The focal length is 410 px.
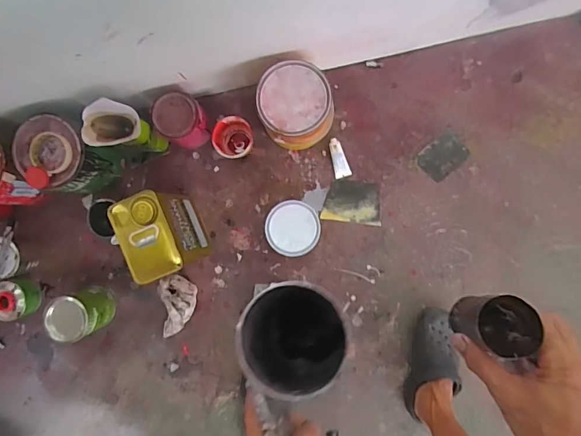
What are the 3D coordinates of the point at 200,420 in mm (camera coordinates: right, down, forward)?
(-237, 528, 1051)

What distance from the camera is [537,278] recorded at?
100.2 centimetres

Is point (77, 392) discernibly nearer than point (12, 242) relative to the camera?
No

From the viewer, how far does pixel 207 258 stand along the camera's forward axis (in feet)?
3.41

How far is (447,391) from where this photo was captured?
35.05 inches

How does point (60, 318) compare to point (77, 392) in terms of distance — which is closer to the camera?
point (60, 318)

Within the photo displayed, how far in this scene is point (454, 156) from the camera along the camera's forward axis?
101.3cm

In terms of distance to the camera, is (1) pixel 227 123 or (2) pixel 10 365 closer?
(1) pixel 227 123

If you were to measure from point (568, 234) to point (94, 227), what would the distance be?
3.808 ft

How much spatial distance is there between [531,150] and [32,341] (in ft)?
4.54

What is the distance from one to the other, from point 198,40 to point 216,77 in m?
0.10

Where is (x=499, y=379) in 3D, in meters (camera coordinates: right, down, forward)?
(0.201, 0.156, 0.401)

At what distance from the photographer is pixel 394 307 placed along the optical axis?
3.295 feet

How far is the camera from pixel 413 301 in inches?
39.33

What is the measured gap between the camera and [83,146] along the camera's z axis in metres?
0.86

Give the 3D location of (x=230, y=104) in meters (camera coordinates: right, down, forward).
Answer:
(-0.156, -0.295, 1.047)

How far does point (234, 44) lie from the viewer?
1014mm

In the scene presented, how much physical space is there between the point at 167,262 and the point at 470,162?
2.466ft

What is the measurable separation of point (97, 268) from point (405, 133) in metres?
0.89

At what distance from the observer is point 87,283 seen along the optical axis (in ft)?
3.62

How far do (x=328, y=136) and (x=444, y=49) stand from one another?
0.36 metres
